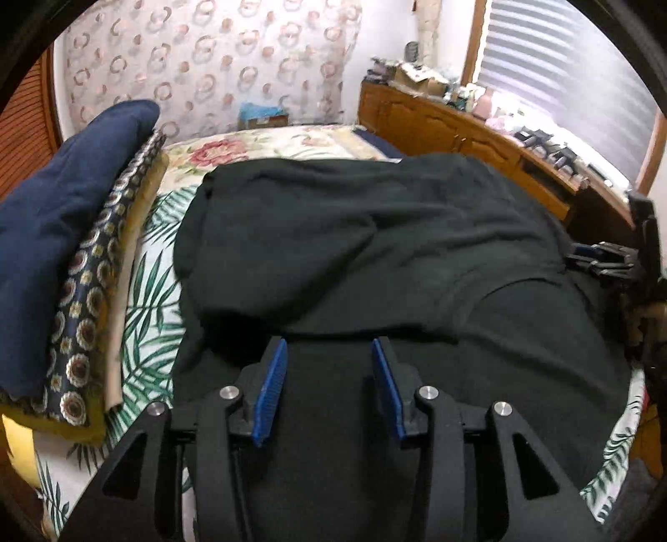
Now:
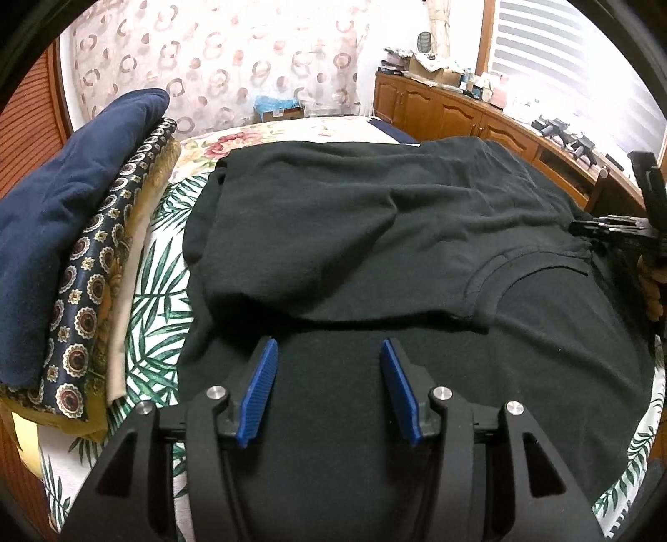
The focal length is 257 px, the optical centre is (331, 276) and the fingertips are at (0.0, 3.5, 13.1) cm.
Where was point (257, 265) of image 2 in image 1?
[245, 280]
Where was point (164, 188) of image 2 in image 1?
[152, 200]
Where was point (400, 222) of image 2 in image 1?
[378, 240]
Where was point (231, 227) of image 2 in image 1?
[219, 244]
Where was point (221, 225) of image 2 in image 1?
[210, 241]
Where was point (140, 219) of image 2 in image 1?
[132, 232]
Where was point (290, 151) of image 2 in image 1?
[275, 169]
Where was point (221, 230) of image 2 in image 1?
[210, 246]
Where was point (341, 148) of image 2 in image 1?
[324, 166]
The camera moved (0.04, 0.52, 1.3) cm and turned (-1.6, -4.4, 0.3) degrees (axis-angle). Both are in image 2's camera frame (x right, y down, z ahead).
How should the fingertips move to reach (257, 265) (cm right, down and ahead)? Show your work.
Same point in image 1: (245, 280)
Lens distortion: too large to triangulate
Estimated depth ≈ 12.1 cm
Right of the camera = (x − centre x) × depth / focal length = (257 − 331) × 12.1 / 257 = -3.5 cm
Down from the camera = (y − centre y) × depth / focal length = (265 − 276) × 12.1 / 257 = -0.5 cm
Offset = (right, down, depth) − fingertips = (-3.5, -0.5, 12.1) − (0.0, 3.5, 13.1) = (-3.5, -4.0, -1.0) cm
Would closing now pinch that exact spot? no
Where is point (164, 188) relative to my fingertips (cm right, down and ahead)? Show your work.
Same point in image 1: (152, 200)
Lens distortion: too large to triangulate
Estimated depth ≈ 19.8 cm
Right of the camera ≈ -16.1 cm
Down from the camera ≈ -8.5 cm
Offset = (right, down, depth) − fingertips = (-16.1, -8.5, 19.8) − (0.0, 3.5, 13.1) = (-16.1, -12.0, 6.7) cm
Would closing now pinch that exact spot? no
